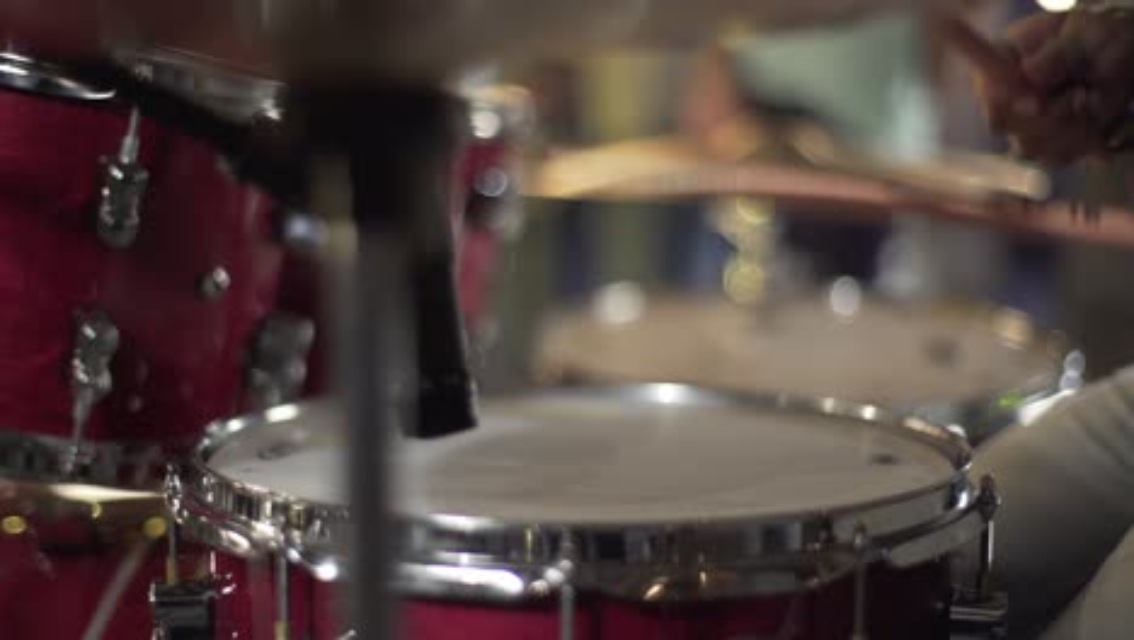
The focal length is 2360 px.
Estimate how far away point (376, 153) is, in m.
0.800
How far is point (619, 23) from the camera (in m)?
0.794
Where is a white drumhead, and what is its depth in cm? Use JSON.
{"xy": [609, 461], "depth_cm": 116.2}
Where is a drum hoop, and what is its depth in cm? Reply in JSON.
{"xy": [592, 544], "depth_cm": 101.3}
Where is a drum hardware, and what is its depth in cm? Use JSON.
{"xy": [88, 376], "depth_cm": 120.7}
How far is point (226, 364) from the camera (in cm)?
128.3
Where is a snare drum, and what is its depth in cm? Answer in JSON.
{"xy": [822, 352], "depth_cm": 188.7}
